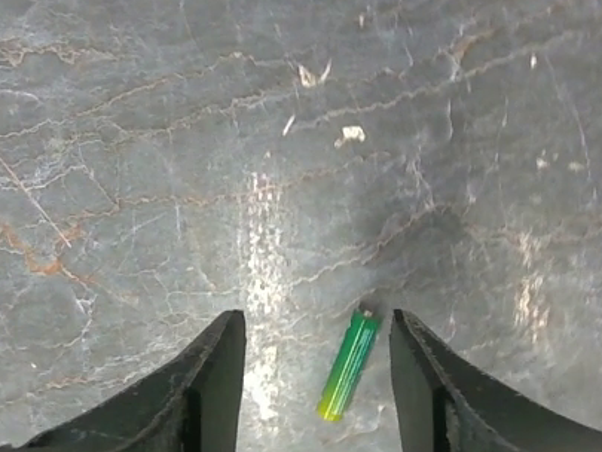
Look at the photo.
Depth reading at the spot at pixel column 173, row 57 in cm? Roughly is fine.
22
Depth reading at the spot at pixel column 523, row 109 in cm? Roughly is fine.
19
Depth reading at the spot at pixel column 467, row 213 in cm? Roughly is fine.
20
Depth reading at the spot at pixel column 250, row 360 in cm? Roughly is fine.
22
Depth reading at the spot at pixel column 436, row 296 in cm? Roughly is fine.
20
